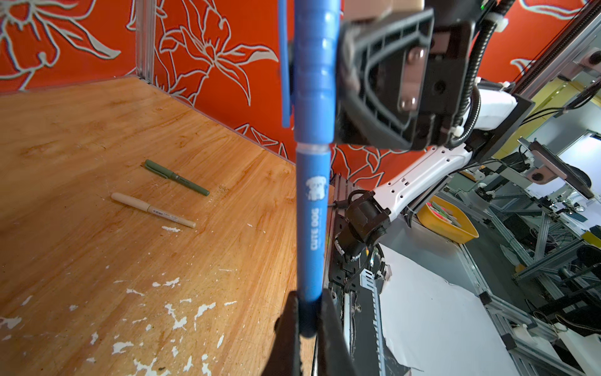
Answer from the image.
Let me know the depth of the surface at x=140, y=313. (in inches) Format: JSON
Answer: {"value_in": 10.6}
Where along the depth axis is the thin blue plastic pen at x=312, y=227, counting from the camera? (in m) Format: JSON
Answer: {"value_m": 0.071}
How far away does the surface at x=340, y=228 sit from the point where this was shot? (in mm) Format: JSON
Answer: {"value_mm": 561}
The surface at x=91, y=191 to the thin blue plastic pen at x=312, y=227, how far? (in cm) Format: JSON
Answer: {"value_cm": 45.5}
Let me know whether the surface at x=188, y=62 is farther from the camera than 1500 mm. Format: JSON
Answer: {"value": false}
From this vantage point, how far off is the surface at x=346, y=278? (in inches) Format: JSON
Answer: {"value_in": 17.4}
